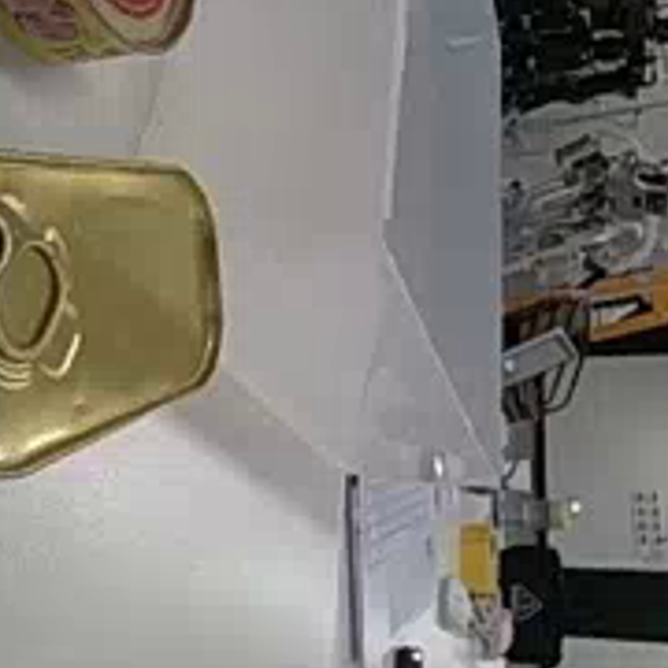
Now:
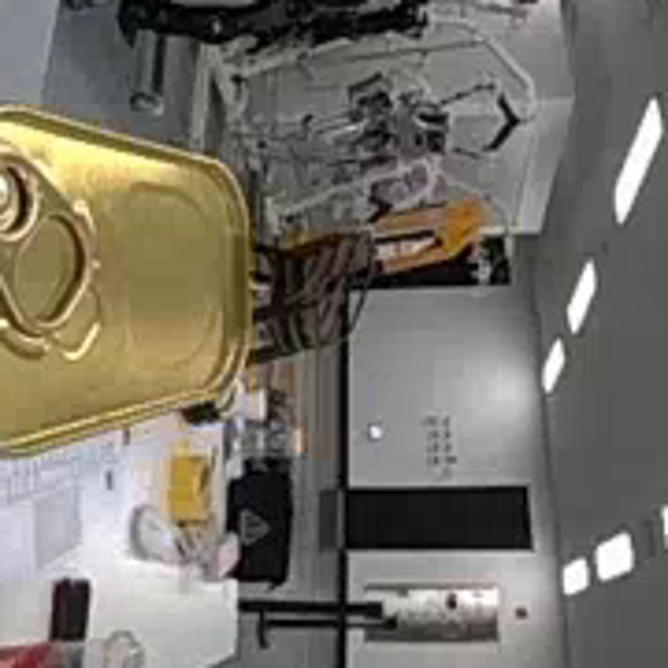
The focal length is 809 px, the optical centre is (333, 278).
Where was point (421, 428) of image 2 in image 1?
[627, 505]
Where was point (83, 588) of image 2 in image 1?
[417, 657]
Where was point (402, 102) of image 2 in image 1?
[620, 163]
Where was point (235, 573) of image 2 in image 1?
[509, 652]
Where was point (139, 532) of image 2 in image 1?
[446, 602]
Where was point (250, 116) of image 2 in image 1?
hidden
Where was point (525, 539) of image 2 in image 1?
out of view
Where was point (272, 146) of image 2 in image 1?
hidden
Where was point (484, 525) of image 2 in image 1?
out of view
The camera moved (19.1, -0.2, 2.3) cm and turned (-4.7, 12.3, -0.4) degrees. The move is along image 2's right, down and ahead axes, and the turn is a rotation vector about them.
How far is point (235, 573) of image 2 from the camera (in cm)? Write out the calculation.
Same point in image 1: (509, 652)
Lens distortion: small
Without the rotation = (509, 652) rotated by (4.7, -12.3, 0.4) degrees = (327, 567)
Parallax in x = 327 - 235 = 92 px
Pixels from centre = 327 - 333 = -6 px
Depth = (focal length * move right - pixels from centre * move ahead) / parallax = (809 * 19.1 - (-6) * 2.3) / 92 = (15451.9 - (-13.8)) / 92 = 15465.7 / 92 = 168.1 cm
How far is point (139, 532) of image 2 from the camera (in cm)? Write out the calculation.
Same point in image 1: (446, 602)
Lens distortion: small
Without the rotation = (446, 602) rotated by (4.7, -12.3, 0.4) degrees = (269, 525)
Parallax in x = 269 - 139 = 130 px
Pixels from centre = 269 - 333 = -64 px
Depth = (focal length * move right - pixels from centre * move ahead) / parallax = (809 * 19.1 - (-64) * 2.3) / 130 = (15451.9 - (-147.2)) / 130 = 15599.1 / 130 = 120.0 cm
